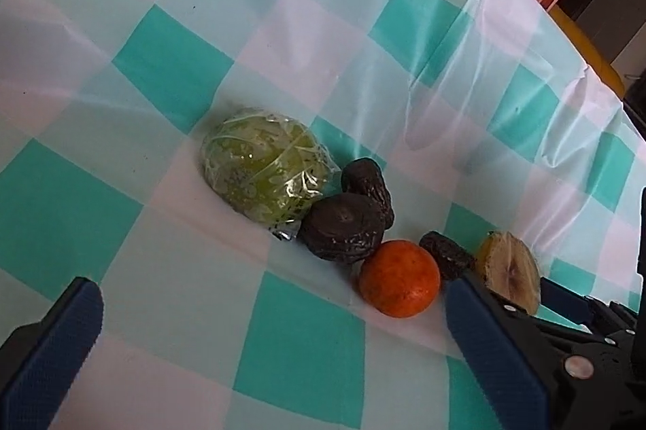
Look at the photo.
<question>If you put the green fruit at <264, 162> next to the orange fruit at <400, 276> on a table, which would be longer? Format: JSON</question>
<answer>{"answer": "green fruit"}</answer>
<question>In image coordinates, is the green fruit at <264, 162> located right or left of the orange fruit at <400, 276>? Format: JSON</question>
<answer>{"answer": "left"}</answer>
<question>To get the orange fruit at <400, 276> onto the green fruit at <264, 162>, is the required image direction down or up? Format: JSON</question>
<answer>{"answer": "up"}</answer>
